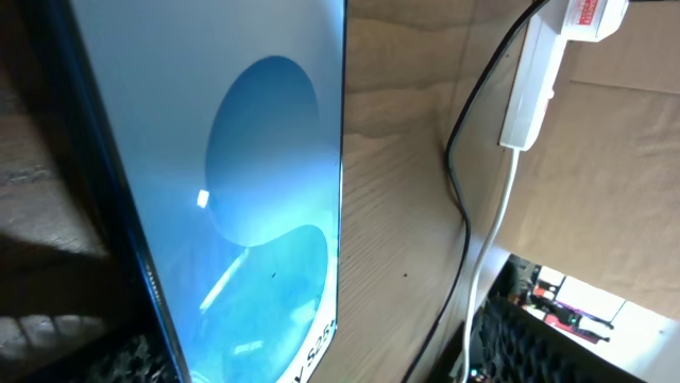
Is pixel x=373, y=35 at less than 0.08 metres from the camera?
No
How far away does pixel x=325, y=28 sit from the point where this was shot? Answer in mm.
About 97 millimetres from the camera.
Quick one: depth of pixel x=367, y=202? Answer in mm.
It's about 163 millimetres away.
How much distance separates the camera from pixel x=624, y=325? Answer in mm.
It's roughly 2705 millimetres from the lens.
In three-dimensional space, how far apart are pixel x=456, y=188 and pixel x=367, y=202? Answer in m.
I'd say 0.126 metres.
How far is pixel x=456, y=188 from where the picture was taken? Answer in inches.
10.4 inches, roughly.
